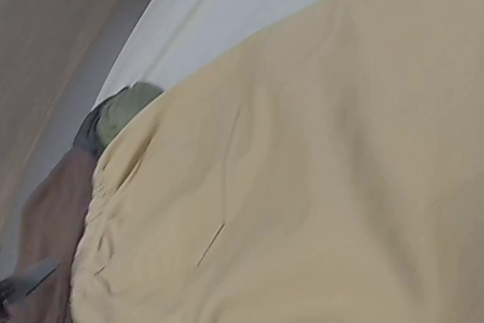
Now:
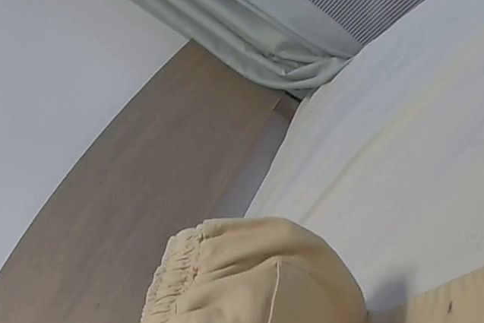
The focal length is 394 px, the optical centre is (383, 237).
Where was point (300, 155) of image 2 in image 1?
[164, 7]
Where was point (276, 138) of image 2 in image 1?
[144, 1]
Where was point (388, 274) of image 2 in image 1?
hidden
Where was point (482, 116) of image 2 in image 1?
out of view
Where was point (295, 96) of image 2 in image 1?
out of view
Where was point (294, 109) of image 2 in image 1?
out of view
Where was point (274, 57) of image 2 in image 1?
out of view
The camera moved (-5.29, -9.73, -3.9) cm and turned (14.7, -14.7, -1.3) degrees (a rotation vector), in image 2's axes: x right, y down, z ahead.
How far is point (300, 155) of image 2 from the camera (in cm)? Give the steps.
Same point in image 1: (164, 7)
Lens distortion: too large to triangulate
Depth ~ 98.6 cm
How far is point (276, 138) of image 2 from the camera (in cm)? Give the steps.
Same point in image 1: (144, 1)
Lens distortion: too large to triangulate
Depth ~ 131.8 cm
